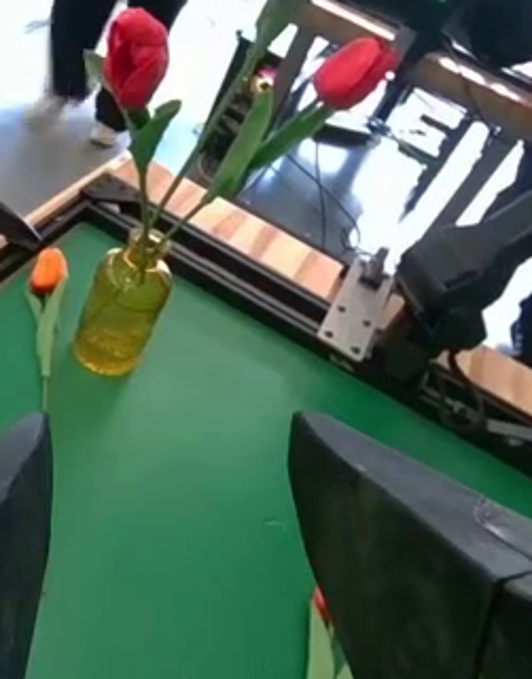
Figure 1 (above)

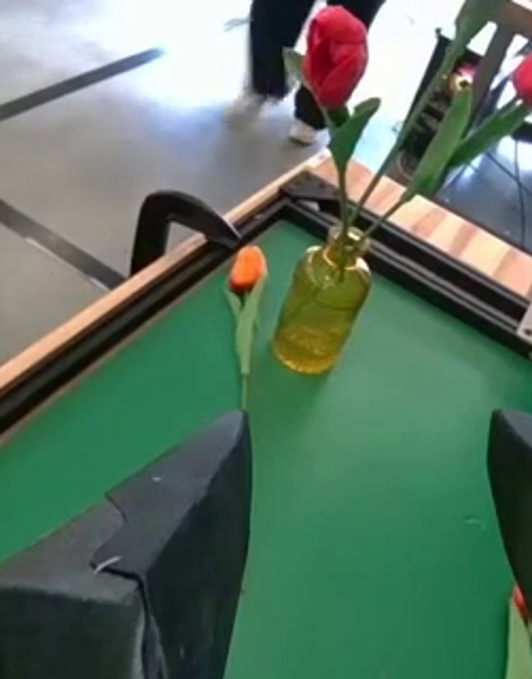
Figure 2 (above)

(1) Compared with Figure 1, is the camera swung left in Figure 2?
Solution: yes
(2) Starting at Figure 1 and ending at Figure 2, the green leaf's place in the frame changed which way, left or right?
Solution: right
